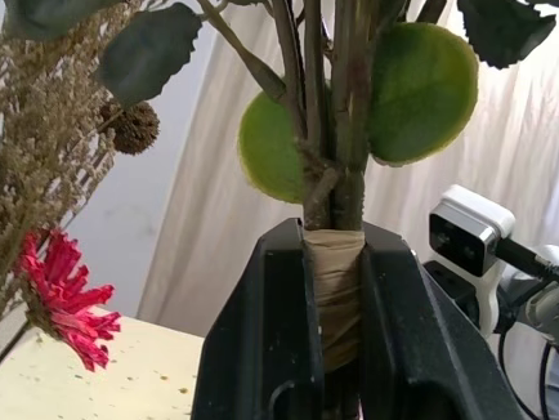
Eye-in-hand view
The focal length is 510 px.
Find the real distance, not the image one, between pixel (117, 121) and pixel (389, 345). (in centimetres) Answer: Approx. 18.6 cm.
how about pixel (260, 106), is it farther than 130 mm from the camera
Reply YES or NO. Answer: NO.
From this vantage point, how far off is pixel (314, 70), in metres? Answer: Approx. 0.088 m.
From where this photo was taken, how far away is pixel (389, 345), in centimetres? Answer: Approx. 6.6 cm.
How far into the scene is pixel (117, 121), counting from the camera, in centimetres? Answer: Approx. 22.2 cm.
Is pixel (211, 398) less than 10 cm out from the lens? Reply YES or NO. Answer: YES.
